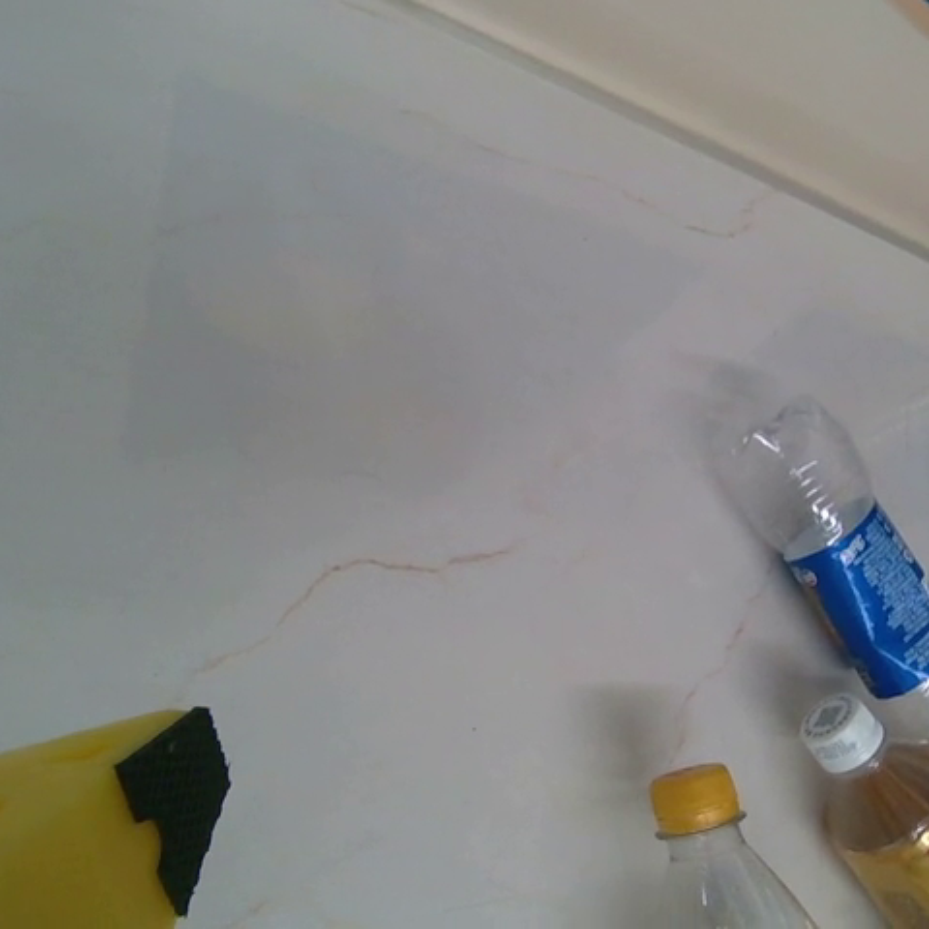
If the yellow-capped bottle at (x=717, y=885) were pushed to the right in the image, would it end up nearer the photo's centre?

no

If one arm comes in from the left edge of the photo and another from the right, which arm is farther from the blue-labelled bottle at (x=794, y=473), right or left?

left

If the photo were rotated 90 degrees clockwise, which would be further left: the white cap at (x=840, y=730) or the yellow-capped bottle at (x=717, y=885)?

the yellow-capped bottle

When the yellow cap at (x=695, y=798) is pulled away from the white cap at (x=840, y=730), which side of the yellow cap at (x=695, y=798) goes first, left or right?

left

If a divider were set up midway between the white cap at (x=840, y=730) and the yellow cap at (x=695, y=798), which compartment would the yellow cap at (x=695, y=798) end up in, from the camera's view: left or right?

left

